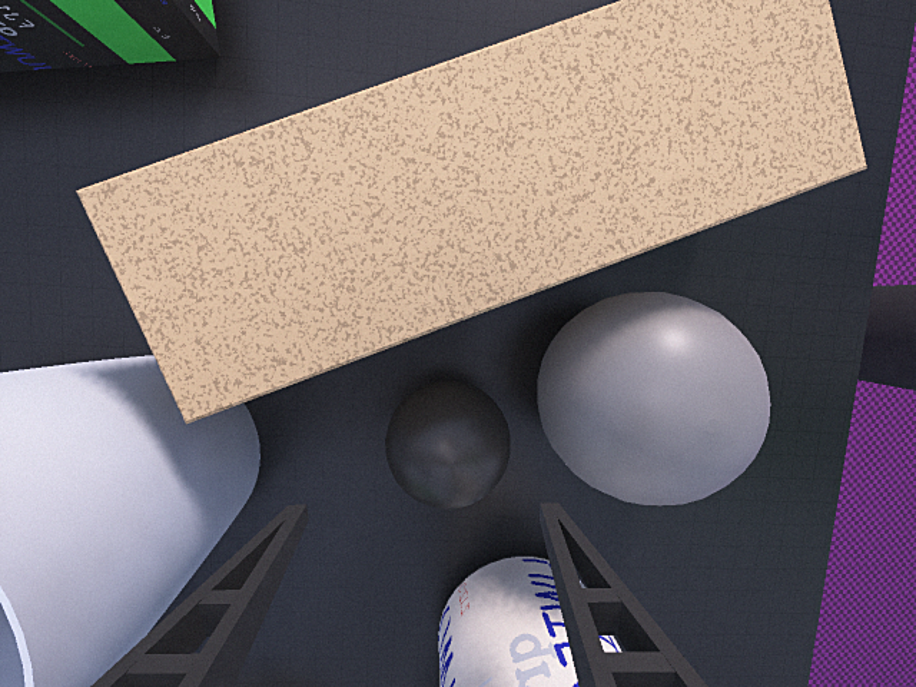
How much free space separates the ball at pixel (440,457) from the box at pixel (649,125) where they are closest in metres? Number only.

0.019

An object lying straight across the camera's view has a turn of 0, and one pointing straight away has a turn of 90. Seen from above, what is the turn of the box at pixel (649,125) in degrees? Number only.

20

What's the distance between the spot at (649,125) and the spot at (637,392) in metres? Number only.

0.064

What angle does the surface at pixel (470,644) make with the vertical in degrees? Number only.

0

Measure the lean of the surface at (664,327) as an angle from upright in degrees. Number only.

40

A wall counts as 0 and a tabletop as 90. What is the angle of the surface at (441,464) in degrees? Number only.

81

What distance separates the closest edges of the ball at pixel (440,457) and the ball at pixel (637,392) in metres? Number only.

0.011

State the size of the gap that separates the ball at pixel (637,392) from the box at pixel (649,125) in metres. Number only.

0.012

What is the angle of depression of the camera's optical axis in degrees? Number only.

83

